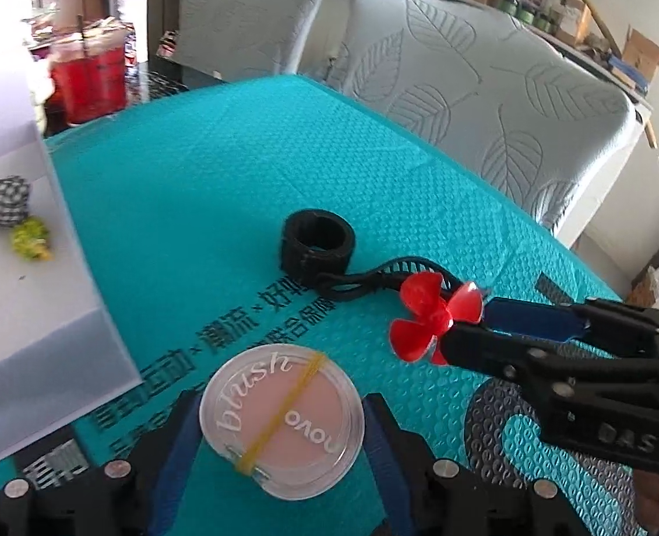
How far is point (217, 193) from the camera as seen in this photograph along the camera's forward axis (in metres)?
0.241

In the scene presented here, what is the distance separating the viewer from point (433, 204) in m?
0.284

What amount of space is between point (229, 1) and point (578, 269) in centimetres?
84.2

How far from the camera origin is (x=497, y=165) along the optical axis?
1.421 ft

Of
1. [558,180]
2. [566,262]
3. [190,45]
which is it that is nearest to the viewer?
[566,262]

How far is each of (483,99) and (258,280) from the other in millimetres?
422

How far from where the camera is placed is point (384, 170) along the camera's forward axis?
11.89 inches

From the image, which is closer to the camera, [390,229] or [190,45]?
[390,229]

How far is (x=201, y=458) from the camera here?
4.88 inches

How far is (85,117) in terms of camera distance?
0.949ft

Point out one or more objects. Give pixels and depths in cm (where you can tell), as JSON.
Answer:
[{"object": "round clear blush compact", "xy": [282, 425]}, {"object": "red propeller", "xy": [434, 323], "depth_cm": 17.2}]

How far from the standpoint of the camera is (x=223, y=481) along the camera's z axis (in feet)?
0.393

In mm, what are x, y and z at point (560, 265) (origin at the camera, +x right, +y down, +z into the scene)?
(205, -8, 269)

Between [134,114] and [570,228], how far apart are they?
1518 millimetres

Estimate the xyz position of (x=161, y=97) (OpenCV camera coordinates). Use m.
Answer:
(-0.203, -0.224, 0.381)

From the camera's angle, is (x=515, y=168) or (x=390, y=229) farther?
(x=515, y=168)

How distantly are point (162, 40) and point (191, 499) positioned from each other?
263.2cm

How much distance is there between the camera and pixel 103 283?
0.171 m
